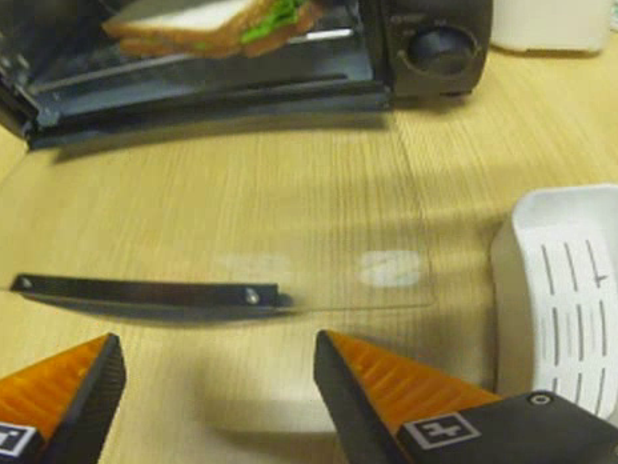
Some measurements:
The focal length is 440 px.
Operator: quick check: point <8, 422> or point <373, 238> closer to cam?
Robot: point <8, 422>
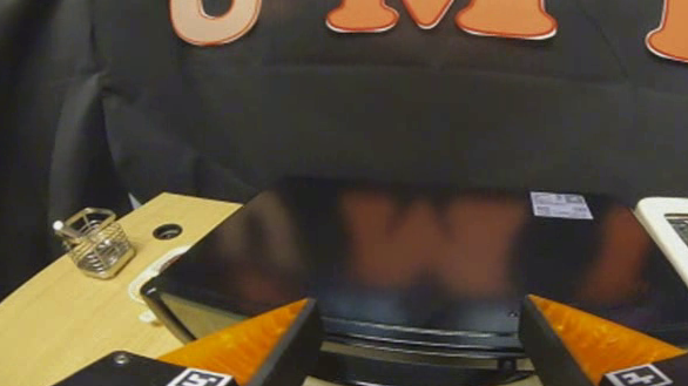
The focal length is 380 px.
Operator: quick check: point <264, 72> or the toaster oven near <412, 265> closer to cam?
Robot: the toaster oven near <412, 265>
